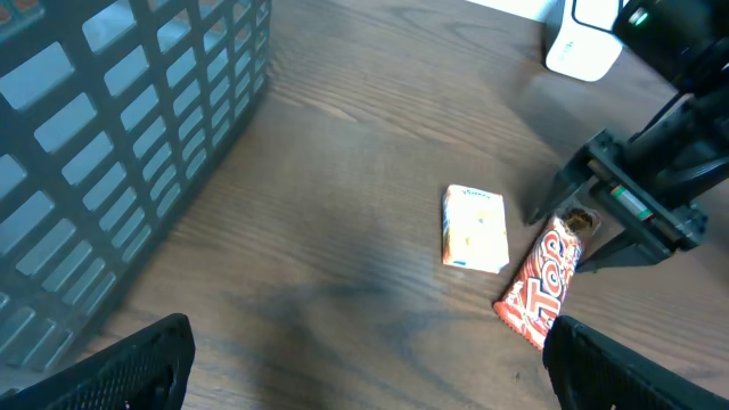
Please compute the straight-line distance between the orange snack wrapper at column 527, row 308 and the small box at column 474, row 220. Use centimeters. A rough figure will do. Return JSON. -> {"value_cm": 8}
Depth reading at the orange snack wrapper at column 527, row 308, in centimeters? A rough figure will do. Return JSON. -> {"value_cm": 30}
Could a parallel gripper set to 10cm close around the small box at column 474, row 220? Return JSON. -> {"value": true}
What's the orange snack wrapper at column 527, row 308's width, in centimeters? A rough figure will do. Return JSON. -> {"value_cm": 4}
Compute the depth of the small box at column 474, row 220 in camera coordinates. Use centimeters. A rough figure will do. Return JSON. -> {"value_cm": 33}
